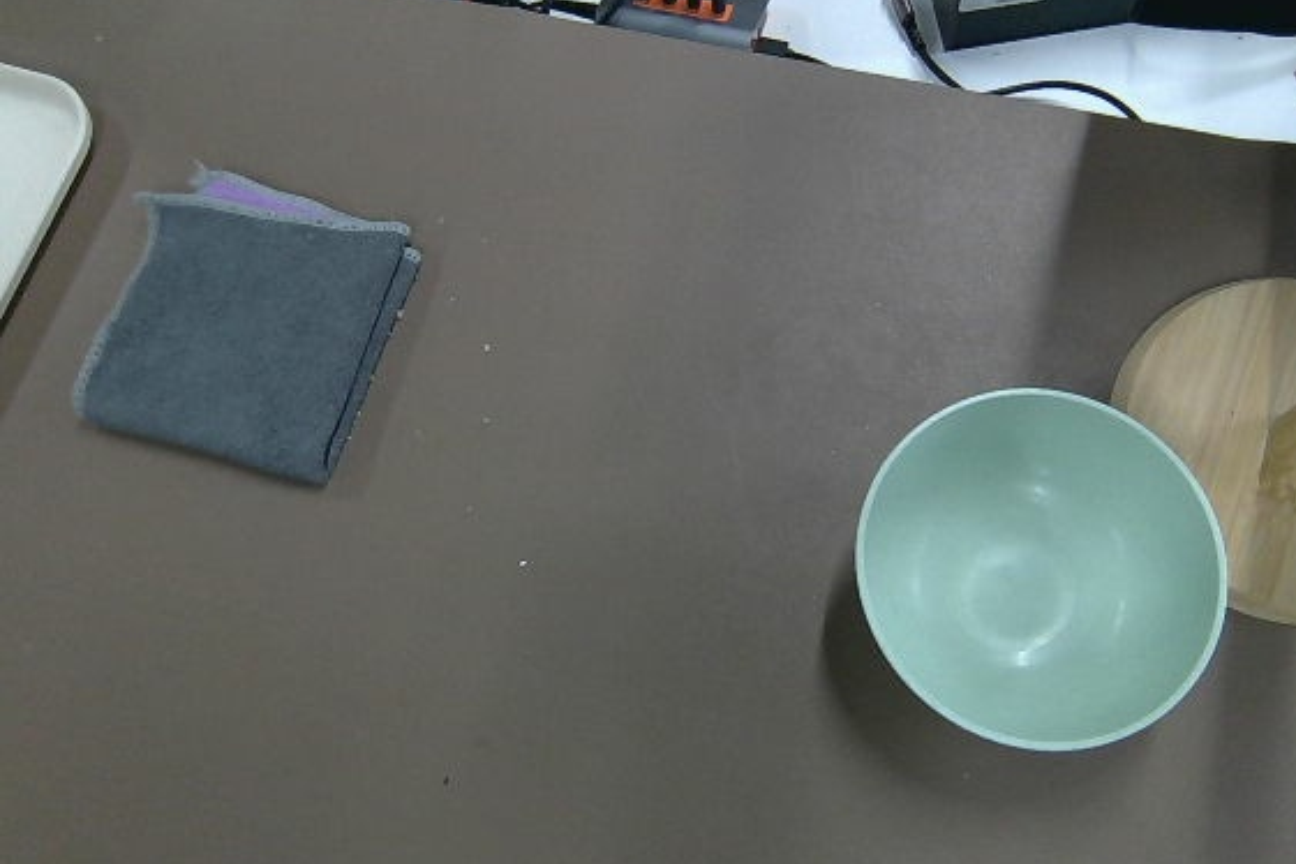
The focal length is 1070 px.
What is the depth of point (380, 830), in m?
0.430
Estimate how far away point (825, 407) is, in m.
0.474
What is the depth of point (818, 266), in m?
0.495
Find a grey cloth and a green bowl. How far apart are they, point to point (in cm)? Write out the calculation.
Grey cloth: pixel (239, 345), depth ~ 48.4 cm
Green bowl: pixel (1045, 562), depth ~ 43.9 cm
Gap in the image plane ~ 36.5 cm
Depth gap = 48.4 - 43.9 = 4.5 cm
Straight-line distance = sqrt(gap in the image plane**2 + depth gap**2) = sqrt(36.5**2 + 4.5**2) = 36.8 cm
